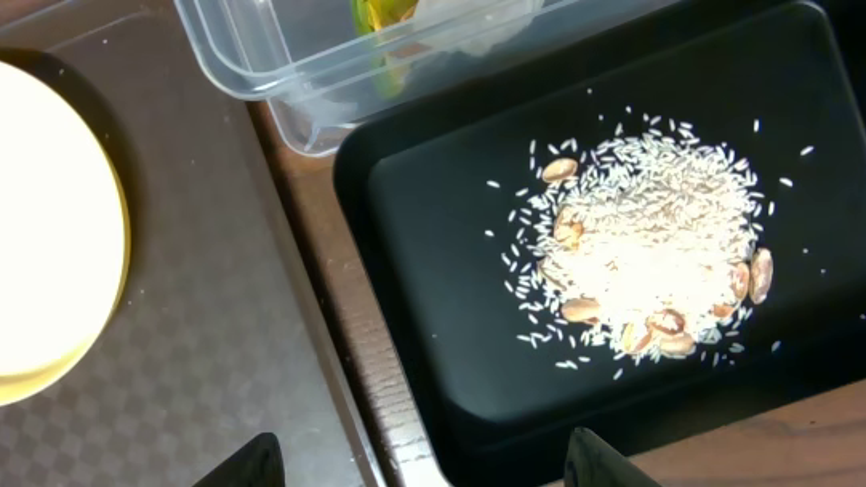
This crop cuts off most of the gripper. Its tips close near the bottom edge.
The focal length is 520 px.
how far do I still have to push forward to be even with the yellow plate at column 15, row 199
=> About 20.6 centimetres along the axis.
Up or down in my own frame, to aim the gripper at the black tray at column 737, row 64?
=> Move up.
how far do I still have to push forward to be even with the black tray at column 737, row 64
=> About 21.5 centimetres along the axis.
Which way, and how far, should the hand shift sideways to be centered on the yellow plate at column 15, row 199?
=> 22.3 centimetres to the left, more or less.
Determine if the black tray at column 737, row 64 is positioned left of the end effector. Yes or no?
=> no
